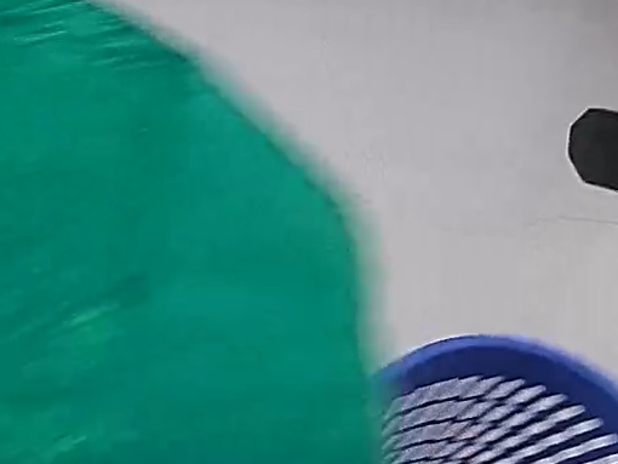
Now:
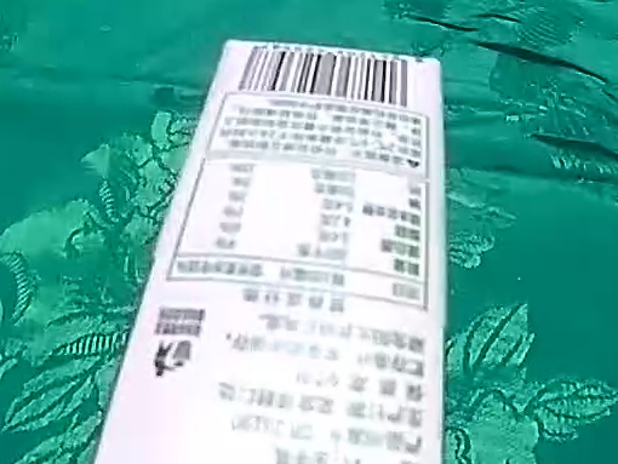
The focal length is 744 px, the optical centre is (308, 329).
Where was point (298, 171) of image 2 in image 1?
out of view
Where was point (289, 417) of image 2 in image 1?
out of view
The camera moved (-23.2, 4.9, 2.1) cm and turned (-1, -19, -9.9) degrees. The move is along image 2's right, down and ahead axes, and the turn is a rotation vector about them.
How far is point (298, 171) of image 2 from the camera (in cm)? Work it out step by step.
In image 1: out of view, so can't triangulate
Depth by eye ≈ 9.9 cm
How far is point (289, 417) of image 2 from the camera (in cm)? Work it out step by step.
In image 1: out of view, so can't triangulate
Depth by eye ≈ 7.8 cm
